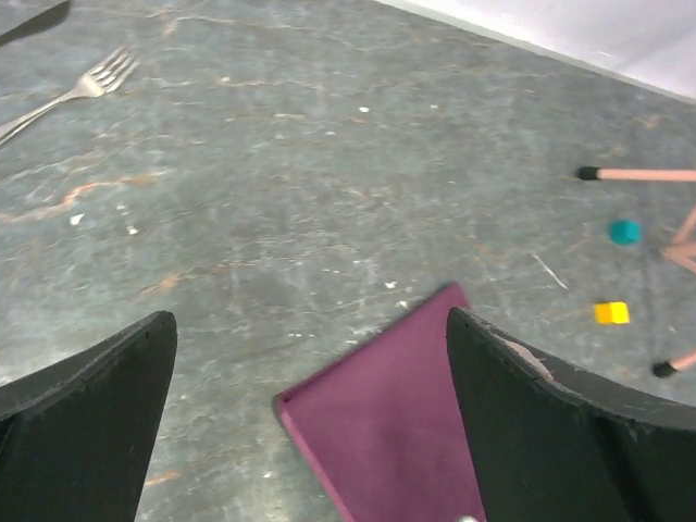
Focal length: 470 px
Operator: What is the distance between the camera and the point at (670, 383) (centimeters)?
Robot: 66.9 cm
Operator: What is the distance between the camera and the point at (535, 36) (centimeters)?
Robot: 67.0 cm
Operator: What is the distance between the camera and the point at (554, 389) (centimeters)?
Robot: 8.7 cm
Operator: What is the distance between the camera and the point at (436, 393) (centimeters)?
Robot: 51.6 cm
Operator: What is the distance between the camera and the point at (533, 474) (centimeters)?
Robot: 9.3 cm
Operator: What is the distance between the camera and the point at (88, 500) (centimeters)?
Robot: 8.8 cm
